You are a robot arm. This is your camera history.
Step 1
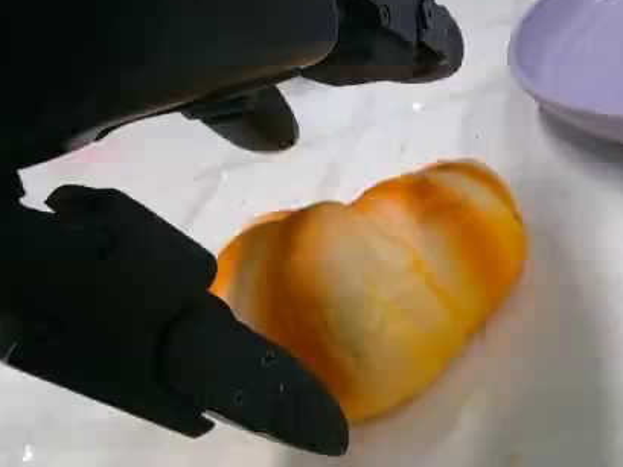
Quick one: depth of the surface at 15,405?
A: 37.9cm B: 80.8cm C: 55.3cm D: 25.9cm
D

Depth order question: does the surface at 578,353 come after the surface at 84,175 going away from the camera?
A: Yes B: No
B

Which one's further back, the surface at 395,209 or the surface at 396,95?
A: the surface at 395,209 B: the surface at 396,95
B

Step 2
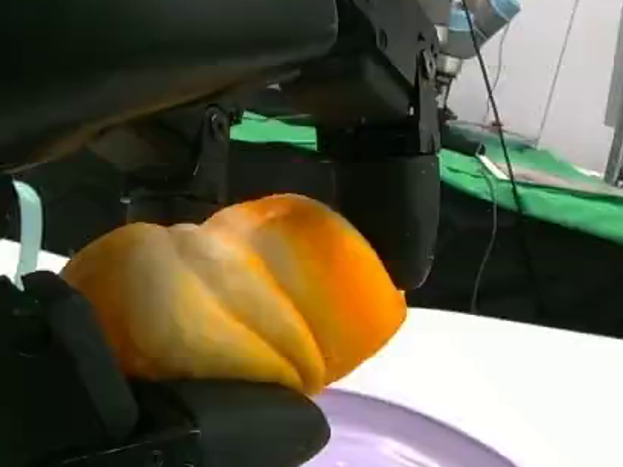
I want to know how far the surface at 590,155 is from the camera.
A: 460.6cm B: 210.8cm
B

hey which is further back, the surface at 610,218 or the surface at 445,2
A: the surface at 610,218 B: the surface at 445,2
B

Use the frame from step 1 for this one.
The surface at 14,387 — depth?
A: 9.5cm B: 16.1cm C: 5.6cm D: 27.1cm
D

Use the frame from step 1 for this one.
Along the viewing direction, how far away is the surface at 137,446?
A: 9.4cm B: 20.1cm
B

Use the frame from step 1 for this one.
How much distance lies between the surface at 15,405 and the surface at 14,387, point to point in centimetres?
1.4cm

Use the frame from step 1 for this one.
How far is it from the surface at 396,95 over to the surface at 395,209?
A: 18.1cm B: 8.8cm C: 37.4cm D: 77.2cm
A

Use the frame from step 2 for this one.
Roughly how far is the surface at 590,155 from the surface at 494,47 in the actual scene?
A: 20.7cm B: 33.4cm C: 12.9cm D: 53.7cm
D

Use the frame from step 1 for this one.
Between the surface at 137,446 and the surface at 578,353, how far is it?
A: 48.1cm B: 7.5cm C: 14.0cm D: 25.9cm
C

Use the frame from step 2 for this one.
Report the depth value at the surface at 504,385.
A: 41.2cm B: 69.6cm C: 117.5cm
A

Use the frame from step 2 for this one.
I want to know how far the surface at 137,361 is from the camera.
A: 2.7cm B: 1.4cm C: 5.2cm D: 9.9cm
D

